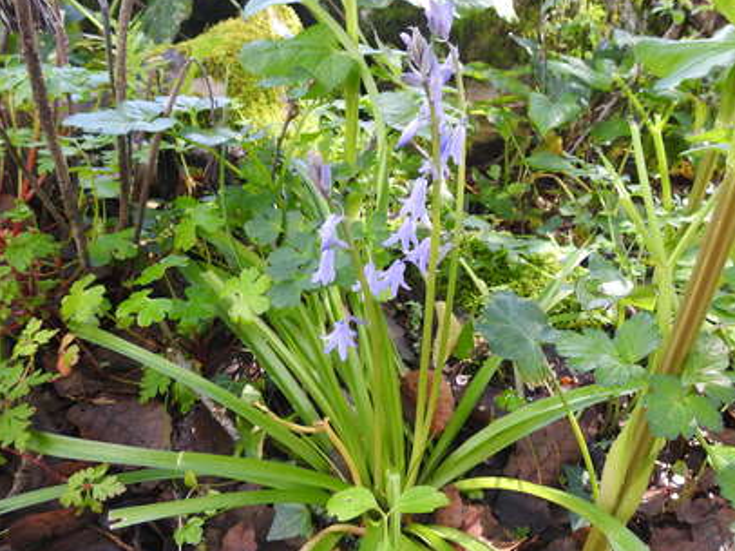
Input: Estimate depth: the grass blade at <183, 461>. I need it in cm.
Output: 54
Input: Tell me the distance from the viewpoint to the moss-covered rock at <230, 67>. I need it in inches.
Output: 42
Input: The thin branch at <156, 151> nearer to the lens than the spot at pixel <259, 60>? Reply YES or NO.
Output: NO
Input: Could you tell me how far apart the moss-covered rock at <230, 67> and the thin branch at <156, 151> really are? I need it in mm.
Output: 430
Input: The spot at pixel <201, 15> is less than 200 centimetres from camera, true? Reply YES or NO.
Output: YES
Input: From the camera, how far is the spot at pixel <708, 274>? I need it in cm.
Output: 42
